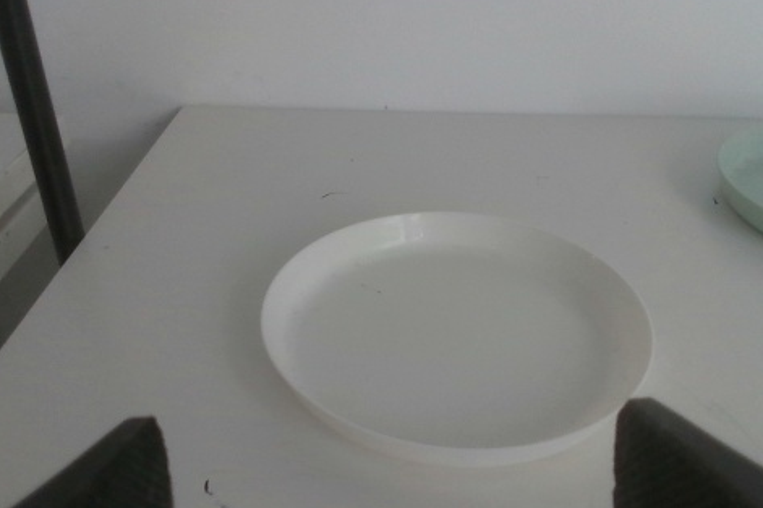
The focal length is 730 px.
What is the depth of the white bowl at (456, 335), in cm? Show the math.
Actual span ≈ 18.8 cm
Edges: (263, 339), (652, 339)
Span in the image = 652 − 263 = 389 px
Depth = focal length × actual span ÷ span in the image = 730 × 18.8 ÷ 389 = 35.3 cm
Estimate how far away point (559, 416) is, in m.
0.330
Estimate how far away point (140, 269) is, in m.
0.440
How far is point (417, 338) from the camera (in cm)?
38.0
